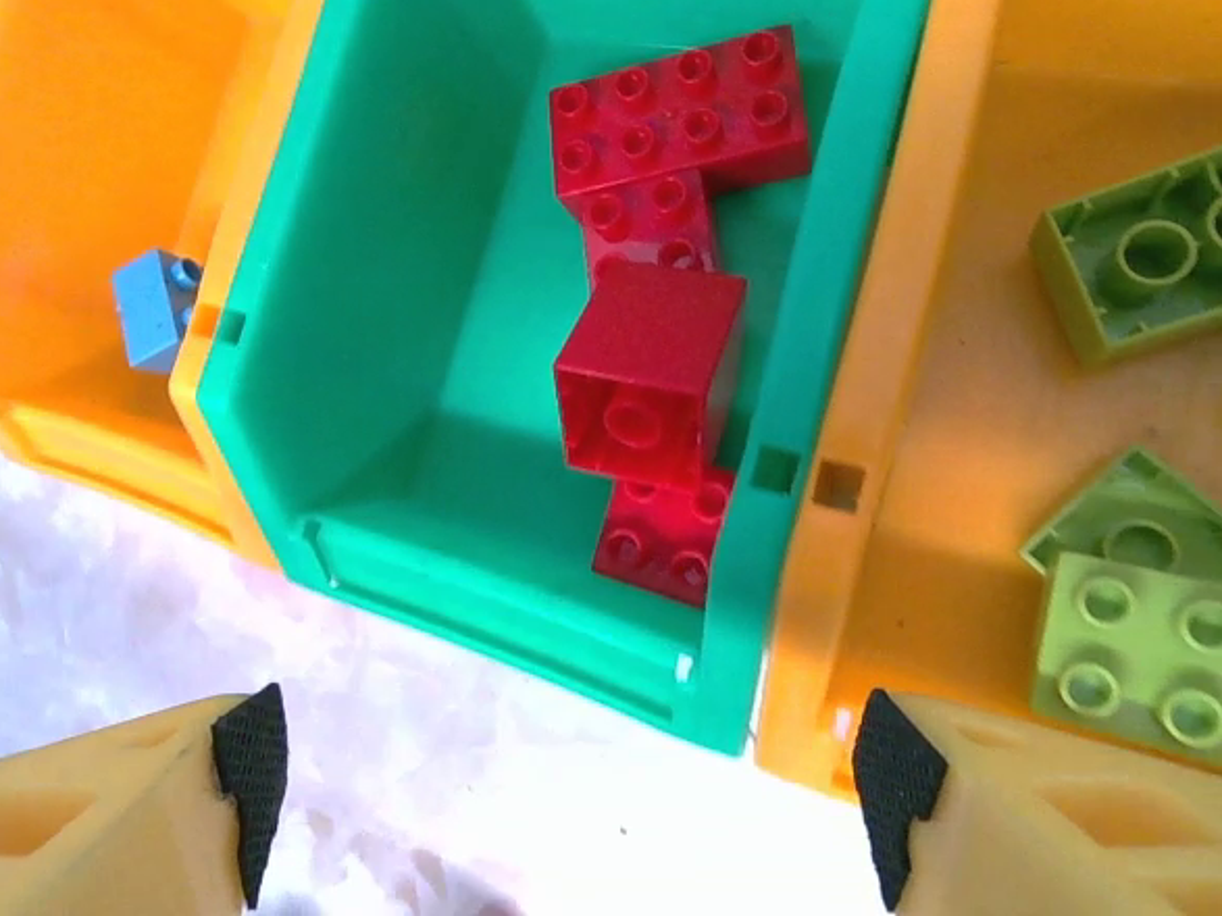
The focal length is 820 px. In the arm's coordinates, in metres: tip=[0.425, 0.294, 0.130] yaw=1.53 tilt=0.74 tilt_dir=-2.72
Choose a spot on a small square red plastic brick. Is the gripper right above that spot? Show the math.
Small square red plastic brick: at (648, 363)
Where the gripper would land: (696, 677)
Offset right in the picture ≈ -0.006 m
Offset up in the picture ≈ 0.061 m
Picture right, in the arm's axes = (cos(yaw), sin(yaw)) = (cos(1.53), sin(1.53)) = (0.041, 0.999)
Picture up, in the arm's axes = (-sin(yaw), cos(yaw)) = (-0.999, 0.041)
Move = offset right × picture right + offset up × picture up = -0.006 × (0.041, 0.999) + 0.061 × (-0.999, 0.041) = (-0.061, -0.003) m
New position = tip + move = (0.425, 0.294) + (-0.061, -0.003) = (0.364, 0.291) m
Distance to move = √((-0.061)² + (-0.003)²) = 0.061 m
Lined up (within 0.02 m)? 0.061 ≥ 0.02, so no
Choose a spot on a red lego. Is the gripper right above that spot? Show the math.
Red lego: at (717, 109)
Where the gripper would land: (696, 677)
Offset right in the picture ≈ 0.004 m
Offset up in the picture ≈ 0.131 m
Picture right, in the arm's axes = (cos(yaw), sin(yaw)) = (cos(1.53), sin(1.53)) = (0.041, 0.999)
Picture up, in the arm's axes = (-sin(yaw), cos(yaw)) = (-0.999, 0.041)
Move = offset right × picture right + offset up × picture up = 0.004 × (0.041, 0.999) + 0.131 × (-0.999, 0.041) = (-0.131, 0.009) m
New position = tip + move = (0.425, 0.294) + (-0.131, 0.009) = (0.294, 0.303) m
Distance to move = √((-0.131)² + 0.009²) = 0.131 m
Lined up (within 0.02 m)? 0.131 ≥ 0.02, so no
